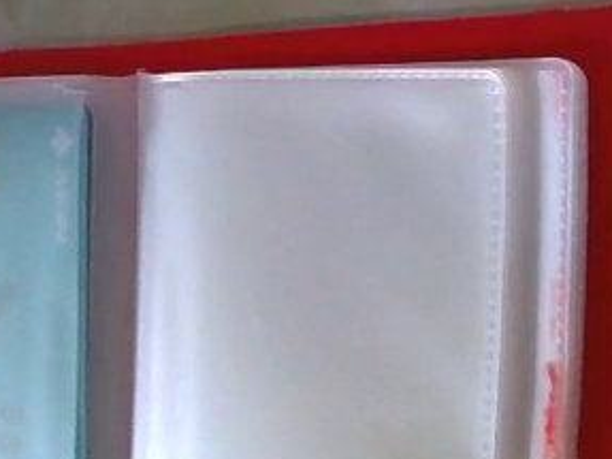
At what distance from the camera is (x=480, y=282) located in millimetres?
106

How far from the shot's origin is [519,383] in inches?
4.13

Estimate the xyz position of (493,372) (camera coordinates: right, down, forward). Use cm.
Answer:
(2.4, 1.8, 10.6)

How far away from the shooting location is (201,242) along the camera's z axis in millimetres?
131

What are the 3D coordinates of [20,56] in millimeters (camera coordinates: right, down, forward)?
(-52, -32, 161)

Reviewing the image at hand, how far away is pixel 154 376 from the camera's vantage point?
13.5cm

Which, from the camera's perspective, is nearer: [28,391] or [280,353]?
[280,353]

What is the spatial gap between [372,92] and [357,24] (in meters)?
0.014

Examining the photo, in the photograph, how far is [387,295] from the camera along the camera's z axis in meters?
0.114

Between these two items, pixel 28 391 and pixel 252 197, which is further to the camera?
pixel 28 391

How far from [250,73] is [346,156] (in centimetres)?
2.0

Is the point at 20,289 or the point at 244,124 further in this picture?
the point at 20,289

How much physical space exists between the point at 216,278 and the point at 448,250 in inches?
1.51

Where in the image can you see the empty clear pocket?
(312, 287)

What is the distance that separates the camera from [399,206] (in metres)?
0.112

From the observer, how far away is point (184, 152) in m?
0.132

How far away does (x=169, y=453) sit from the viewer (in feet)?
0.438

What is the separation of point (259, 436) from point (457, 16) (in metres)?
0.067
